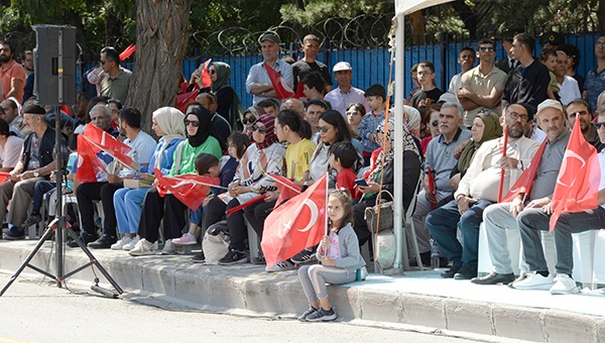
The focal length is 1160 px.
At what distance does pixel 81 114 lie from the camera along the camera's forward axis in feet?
59.5

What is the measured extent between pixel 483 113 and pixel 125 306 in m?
4.06

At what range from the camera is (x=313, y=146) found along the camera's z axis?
12.3 meters

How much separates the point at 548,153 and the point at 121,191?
5601 millimetres

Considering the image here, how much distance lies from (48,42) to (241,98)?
6981 mm

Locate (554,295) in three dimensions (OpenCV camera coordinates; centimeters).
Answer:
(207, 101, 957)

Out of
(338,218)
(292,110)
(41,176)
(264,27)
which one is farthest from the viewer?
(264,27)

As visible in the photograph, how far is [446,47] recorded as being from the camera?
52.7 ft

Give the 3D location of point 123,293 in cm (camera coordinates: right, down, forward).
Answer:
(-194, 132, 1266)

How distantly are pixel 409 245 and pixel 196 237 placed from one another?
9.66ft

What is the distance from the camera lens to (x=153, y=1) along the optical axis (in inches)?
614

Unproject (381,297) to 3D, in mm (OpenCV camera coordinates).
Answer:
(673, 1067, 9898)

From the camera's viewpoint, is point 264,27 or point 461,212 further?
point 264,27

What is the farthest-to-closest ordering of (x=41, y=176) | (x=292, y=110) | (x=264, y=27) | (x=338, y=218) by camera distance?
(x=264, y=27), (x=41, y=176), (x=292, y=110), (x=338, y=218)

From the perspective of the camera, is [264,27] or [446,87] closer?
[446,87]

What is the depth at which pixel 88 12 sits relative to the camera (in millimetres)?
25062

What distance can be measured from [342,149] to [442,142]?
1195mm

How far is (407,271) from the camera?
11.3 m

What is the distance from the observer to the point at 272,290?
10.9 meters

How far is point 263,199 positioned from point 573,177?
3624 mm

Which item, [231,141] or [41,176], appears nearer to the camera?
[231,141]

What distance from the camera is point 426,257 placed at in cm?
1185

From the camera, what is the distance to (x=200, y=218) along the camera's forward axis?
1334cm
